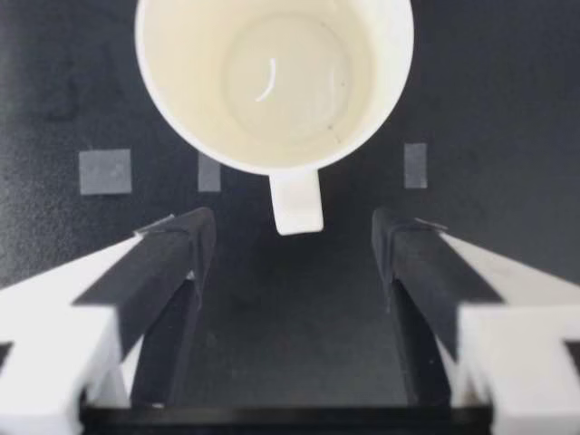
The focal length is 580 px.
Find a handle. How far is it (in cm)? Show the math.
Location: (297, 204)
Opposite edges: (272, 205), (321, 199)
Size in pixels = √((321 - 272)² + (205 - 199)²) = 49 px
True size ≈ 1.5 cm
Depth = focal length · true size / size in pixels = 580 · 1.5 / 49 = 17.8 cm
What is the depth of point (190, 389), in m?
0.261
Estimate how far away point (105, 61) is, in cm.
25.2
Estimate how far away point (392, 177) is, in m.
0.252
